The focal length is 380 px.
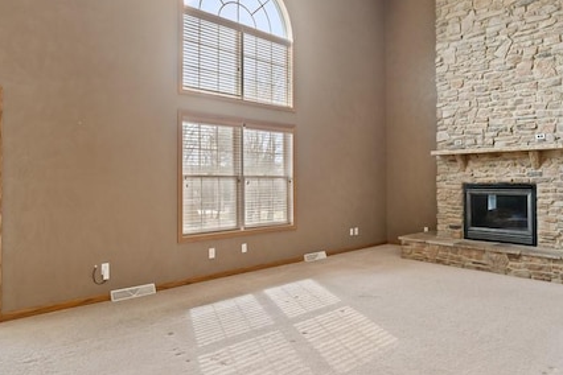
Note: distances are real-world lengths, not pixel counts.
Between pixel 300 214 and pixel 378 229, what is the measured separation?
79.1 inches

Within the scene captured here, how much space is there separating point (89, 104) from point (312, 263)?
347 cm

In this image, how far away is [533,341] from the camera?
272 cm

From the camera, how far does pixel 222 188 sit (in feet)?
16.2

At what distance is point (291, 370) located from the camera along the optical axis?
2.45m

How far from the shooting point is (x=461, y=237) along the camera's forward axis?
556 cm

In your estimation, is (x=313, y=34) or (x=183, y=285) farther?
(x=313, y=34)

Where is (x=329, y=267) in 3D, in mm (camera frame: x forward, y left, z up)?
(5333, -687, -1115)

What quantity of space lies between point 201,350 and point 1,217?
2137 mm

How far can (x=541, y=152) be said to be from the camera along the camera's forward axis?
4.77m

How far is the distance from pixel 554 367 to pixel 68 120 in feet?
14.4

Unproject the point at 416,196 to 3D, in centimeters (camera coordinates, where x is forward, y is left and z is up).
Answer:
(672, -244, -15)

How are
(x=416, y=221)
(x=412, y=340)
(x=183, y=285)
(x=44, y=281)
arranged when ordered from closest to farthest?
(x=412, y=340) → (x=44, y=281) → (x=183, y=285) → (x=416, y=221)

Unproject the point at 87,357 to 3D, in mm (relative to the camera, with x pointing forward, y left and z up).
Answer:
(2735, 1310, -1159)

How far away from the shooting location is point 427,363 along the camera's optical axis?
2451 mm

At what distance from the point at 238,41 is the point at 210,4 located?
535mm

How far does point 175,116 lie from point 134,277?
1.81 meters

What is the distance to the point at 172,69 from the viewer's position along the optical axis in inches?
176

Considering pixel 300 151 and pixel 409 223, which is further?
pixel 409 223

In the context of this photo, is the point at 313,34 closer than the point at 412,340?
No

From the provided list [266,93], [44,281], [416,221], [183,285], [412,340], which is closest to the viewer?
[412,340]

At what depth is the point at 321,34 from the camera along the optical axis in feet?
19.8

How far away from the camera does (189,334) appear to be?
307cm
